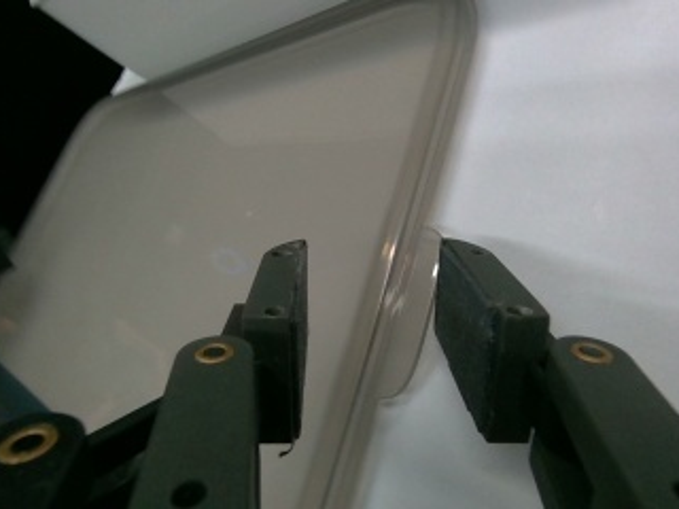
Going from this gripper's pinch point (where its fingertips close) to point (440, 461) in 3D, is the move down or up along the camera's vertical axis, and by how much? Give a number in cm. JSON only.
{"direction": "down", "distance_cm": 3.7}

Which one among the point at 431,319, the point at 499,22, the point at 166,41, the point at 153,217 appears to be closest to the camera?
the point at 431,319

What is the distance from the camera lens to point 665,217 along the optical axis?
0.296ft

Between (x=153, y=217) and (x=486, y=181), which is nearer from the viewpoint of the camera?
(x=486, y=181)

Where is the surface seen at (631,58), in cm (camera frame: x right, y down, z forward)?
(6.9, -4.6, 10.8)

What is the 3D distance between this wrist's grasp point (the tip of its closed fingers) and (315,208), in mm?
36

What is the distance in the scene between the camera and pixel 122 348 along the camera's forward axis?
180 millimetres

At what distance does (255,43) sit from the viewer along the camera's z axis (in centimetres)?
22.0

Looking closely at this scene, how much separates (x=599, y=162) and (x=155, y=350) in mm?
150

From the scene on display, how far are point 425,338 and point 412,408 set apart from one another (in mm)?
16

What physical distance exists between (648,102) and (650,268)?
39 millimetres

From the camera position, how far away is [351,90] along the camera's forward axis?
161mm

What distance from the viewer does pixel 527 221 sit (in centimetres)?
10.7

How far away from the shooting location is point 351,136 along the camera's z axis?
0.144 metres

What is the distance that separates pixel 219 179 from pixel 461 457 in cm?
14.1

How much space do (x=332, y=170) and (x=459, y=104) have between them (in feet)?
0.137

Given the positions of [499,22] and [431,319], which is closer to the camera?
[431,319]

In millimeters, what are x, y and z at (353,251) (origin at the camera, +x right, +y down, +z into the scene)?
(3, -1, 114)

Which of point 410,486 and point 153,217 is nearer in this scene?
point 410,486

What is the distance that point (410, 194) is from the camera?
11.9 cm

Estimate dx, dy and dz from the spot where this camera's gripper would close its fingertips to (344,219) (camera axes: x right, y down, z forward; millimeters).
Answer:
(-7, -16, 12)

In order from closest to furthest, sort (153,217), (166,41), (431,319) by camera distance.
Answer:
(431,319) → (153,217) → (166,41)

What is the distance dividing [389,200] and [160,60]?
8.19 inches

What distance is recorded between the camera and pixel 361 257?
11.1cm

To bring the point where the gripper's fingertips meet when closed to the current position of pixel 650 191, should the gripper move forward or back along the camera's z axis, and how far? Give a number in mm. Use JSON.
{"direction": "back", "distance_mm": 19}

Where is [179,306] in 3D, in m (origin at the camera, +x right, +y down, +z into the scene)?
(-0.059, 0.019, 0.168)

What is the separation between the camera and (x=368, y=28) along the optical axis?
0.173 metres
